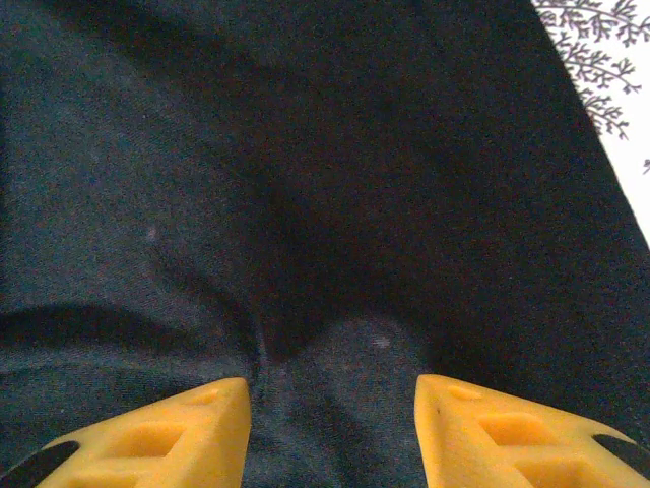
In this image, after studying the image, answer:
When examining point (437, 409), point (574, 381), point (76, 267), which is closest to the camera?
point (437, 409)

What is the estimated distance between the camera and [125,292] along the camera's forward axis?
118mm

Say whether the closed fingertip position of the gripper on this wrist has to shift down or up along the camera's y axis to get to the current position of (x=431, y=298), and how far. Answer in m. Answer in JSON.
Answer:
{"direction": "up", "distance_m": 0.022}

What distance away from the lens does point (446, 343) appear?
0.103 m

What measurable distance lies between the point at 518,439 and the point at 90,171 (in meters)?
0.125

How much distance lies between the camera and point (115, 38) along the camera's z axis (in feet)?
0.343

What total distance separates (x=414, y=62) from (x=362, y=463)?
10.8cm

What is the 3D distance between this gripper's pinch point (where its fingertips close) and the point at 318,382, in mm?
19

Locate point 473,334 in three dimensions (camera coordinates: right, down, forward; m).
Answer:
(0.037, 0.023, 0.101)

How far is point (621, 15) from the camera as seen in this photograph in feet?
0.274

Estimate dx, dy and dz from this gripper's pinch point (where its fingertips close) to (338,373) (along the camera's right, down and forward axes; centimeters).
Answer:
(0.2, 0.0, 1.7)

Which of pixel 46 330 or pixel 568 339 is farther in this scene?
pixel 46 330

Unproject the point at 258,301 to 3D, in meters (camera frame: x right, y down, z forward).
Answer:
(-0.019, 0.016, 0.110)

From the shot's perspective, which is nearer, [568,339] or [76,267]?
[568,339]

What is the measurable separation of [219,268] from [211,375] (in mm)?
33

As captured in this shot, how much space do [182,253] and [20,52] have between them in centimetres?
7.2

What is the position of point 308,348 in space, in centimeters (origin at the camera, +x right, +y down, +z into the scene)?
(-0.6, 2.9, 11.0)

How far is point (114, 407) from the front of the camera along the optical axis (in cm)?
12.4

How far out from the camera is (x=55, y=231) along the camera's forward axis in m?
0.119

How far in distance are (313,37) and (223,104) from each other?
0.028 meters

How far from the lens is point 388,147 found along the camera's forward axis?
0.097 m

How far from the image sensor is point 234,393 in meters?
0.081

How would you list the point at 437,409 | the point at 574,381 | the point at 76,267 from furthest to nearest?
1. the point at 76,267
2. the point at 574,381
3. the point at 437,409

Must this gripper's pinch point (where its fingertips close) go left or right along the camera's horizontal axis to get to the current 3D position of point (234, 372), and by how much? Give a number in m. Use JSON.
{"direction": "left", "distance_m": 0.028}

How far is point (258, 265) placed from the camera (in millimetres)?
109

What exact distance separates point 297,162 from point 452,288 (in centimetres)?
5.1

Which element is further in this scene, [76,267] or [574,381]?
[76,267]
